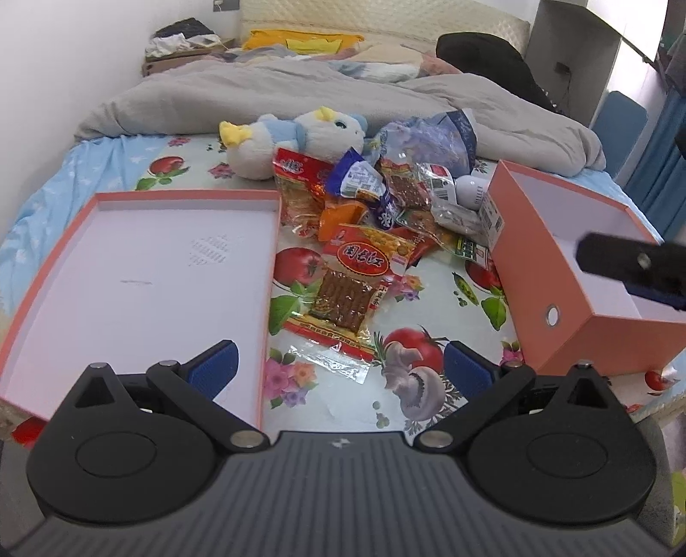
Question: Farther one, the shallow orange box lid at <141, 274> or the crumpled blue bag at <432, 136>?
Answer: crumpled blue bag

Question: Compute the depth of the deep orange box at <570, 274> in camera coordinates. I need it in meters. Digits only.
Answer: 0.255

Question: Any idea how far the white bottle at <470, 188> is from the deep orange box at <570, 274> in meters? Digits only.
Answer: 0.270

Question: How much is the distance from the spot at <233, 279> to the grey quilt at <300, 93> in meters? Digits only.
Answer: 0.498

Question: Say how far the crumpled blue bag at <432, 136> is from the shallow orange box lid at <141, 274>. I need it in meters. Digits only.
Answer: 0.497

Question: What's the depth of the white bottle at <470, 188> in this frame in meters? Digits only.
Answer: 0.487

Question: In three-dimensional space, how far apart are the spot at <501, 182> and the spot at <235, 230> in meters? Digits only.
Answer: 0.382

